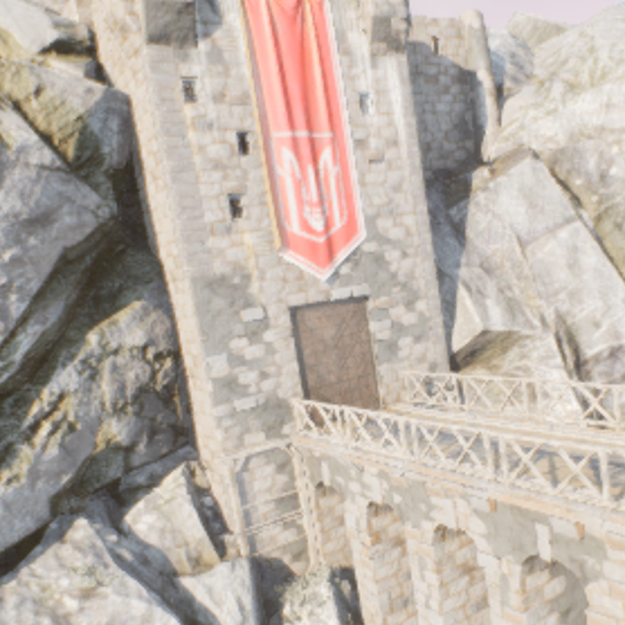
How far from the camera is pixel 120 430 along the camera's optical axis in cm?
2126

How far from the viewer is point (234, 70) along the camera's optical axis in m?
22.3

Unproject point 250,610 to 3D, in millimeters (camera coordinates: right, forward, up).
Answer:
(-1733, 20372, -8637)

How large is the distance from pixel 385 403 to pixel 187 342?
700 centimetres

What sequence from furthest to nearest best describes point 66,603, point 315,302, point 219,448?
1. point 315,302
2. point 219,448
3. point 66,603

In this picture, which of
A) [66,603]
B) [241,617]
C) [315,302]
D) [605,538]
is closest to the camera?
[605,538]

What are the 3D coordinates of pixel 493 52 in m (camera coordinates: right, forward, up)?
(8.35, 33.12, 11.68)

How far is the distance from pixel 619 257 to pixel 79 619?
2302 cm

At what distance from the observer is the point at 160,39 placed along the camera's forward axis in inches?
835

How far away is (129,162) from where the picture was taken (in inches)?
930

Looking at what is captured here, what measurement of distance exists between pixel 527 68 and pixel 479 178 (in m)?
6.94

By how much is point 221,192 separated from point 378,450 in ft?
29.9

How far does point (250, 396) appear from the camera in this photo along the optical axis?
72.5ft

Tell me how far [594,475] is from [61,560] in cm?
1370

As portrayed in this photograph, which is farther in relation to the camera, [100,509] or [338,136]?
[338,136]

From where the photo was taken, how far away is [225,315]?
2190 cm

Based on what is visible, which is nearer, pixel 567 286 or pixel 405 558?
pixel 405 558

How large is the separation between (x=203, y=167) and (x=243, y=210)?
1685 mm

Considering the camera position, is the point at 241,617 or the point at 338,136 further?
the point at 338,136

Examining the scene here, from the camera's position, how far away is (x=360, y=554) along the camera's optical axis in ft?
67.0

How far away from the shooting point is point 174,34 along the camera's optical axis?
21.3 m

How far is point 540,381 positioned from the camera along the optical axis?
18.6m

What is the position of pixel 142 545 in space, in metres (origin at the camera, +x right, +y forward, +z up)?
(-4.81, 20.78, -6.76)
